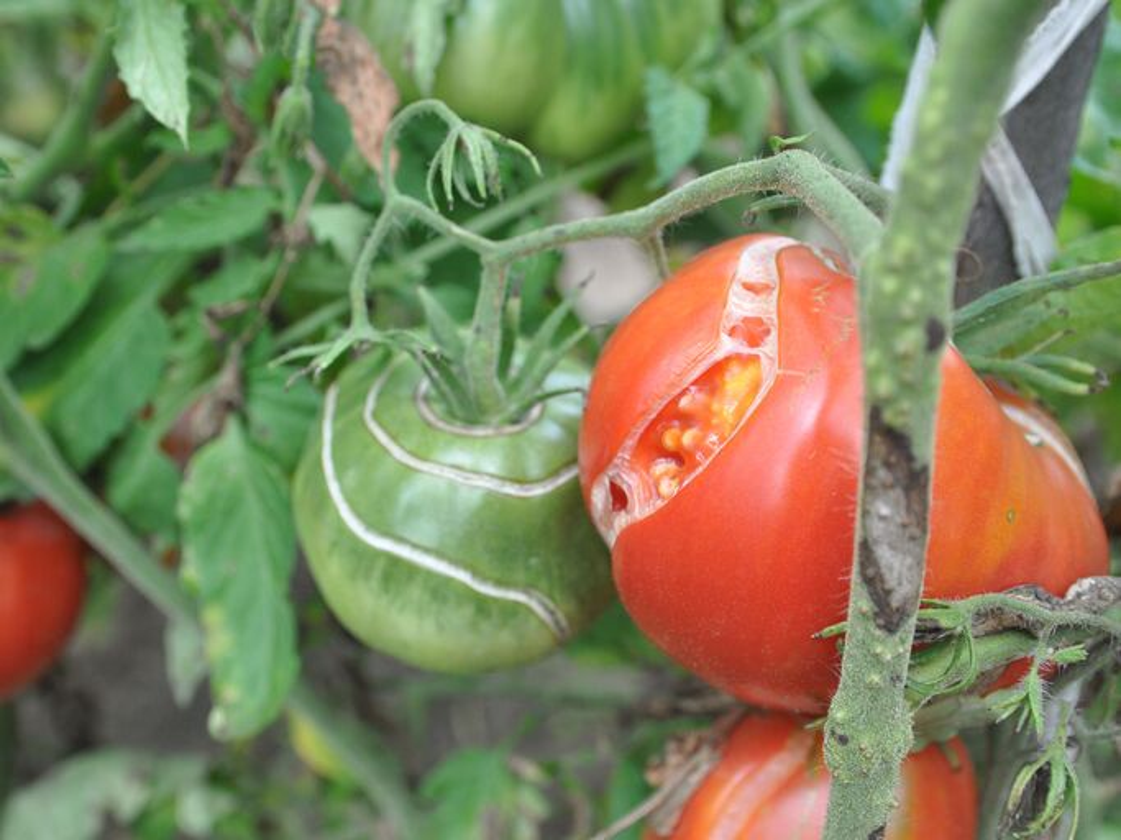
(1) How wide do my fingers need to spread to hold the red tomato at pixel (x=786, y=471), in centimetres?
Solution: roughly 9.6 centimetres
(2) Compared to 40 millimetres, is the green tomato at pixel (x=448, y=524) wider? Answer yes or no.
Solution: yes
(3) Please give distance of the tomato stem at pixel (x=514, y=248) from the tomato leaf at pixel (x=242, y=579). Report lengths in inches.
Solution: roughly 5.2 inches
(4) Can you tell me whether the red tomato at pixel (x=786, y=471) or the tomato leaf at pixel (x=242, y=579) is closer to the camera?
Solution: the red tomato
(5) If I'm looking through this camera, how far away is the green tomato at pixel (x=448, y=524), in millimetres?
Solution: roughly 377 millimetres
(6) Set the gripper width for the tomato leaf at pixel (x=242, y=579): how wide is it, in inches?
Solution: roughly 1.0 inches
